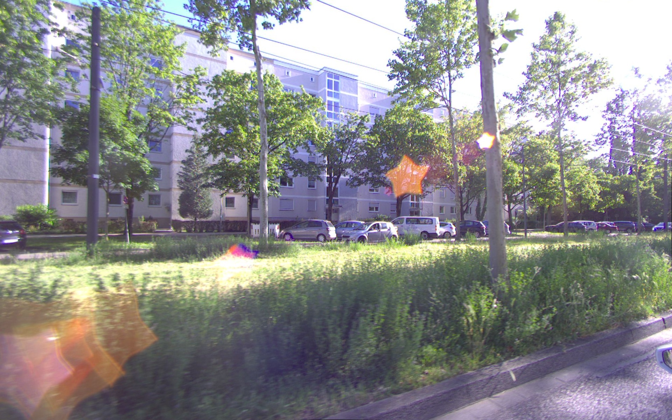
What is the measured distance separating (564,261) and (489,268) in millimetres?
1882

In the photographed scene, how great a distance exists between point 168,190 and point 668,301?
39.0 metres

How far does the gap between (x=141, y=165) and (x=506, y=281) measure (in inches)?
764

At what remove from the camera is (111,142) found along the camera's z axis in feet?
59.4

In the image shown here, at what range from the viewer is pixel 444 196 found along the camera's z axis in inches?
2362

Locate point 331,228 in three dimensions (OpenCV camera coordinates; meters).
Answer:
(-0.47, 1.13, 25.04)

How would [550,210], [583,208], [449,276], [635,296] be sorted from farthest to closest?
[583,208] → [550,210] → [635,296] → [449,276]

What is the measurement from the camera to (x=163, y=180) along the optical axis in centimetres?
3647

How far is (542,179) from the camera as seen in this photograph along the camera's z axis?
42262 mm

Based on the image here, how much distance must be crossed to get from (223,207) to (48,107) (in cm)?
1910

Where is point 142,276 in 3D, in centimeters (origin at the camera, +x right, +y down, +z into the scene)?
(-427, 135, 753)

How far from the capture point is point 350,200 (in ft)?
155

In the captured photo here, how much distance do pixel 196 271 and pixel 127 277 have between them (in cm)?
146

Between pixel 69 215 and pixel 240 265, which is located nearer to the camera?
pixel 240 265

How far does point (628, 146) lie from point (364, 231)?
27832mm

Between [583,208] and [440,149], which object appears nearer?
[440,149]

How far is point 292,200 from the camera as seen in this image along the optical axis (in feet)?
146

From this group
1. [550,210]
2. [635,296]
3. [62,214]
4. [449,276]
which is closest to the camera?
[449,276]

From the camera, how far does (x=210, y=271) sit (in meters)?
8.06

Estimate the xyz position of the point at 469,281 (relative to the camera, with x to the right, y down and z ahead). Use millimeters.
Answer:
(1828, 923, 4794)

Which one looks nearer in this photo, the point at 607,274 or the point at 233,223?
the point at 607,274

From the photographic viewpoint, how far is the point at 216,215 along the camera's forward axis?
37538 mm

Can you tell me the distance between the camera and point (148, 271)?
8345mm
